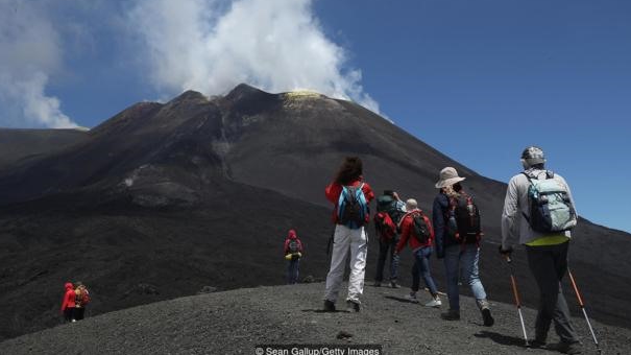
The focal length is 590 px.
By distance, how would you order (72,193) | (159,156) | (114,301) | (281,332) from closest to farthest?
(281,332)
(114,301)
(72,193)
(159,156)

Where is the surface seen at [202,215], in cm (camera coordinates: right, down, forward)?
(-880, 298, 4622)

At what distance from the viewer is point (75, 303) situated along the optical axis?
45.8 feet

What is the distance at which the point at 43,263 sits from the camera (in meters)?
29.8

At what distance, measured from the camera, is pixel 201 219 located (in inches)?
1752

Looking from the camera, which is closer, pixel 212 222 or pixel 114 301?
pixel 114 301

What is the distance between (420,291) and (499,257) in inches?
1418

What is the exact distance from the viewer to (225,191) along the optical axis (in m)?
57.4

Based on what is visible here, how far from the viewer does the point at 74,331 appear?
28.7ft

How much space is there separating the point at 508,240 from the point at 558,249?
0.47 meters

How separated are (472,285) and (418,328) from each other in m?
1.02

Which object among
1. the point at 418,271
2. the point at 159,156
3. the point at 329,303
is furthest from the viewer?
the point at 159,156

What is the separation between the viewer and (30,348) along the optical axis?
27.9ft

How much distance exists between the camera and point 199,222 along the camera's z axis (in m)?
43.0

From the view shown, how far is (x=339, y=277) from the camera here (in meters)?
6.61

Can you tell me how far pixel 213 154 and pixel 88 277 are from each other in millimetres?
51602

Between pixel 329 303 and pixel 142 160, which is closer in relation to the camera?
pixel 329 303

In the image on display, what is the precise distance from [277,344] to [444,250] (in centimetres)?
263

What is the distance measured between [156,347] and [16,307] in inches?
762

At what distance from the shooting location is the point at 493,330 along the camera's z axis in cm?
702

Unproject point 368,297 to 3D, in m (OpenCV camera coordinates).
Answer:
(0.85, 1.90, 9.43)

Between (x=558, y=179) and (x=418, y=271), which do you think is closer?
(x=558, y=179)

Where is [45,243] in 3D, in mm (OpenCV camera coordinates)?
(-16506, 4048, 36180)
